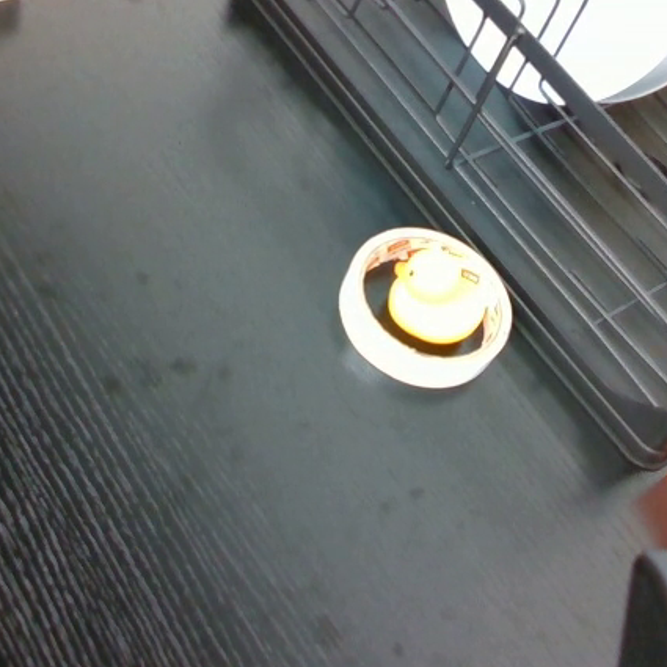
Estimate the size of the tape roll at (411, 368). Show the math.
Actual span ≈ 8.9 cm
Edge pixels: (351, 260), (495, 356)
Span in pixels = √((495 - 351)² + (356 - 260)²) = 173 px
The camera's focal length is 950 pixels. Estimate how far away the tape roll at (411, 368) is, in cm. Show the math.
Distance = focal length · actual span / span in pixels = 950 · 8.9 / 173 = 48.9 cm
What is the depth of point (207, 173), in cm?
52.6
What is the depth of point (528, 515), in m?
0.48
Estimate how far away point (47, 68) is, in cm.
53.0
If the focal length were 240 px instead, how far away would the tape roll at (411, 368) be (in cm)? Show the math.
Distance = focal length · actual span / span in pixels = 240 · 8.9 / 173 = 12.3 cm
